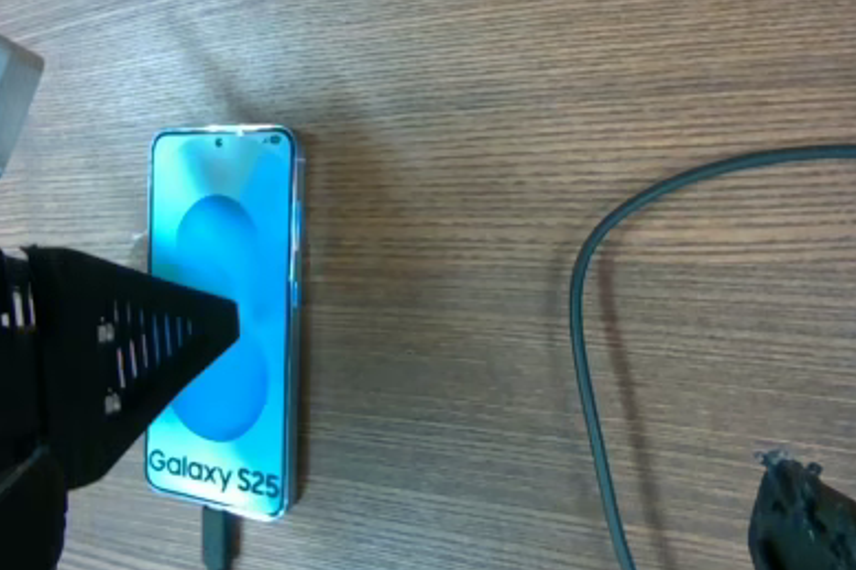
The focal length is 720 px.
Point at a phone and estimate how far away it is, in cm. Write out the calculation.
Location: (227, 170)
Endpoints: (219, 506), (227, 125)
Size in pixels = √((227 − 219)² + (506 − 125)²) = 381 px
Physical size ≈ 14.5 cm
Depth = focal length × physical size / size in pixels = 720 × 14.5 / 381 = 27.4 cm
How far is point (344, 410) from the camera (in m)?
0.260
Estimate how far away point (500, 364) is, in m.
0.238
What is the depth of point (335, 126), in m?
0.262
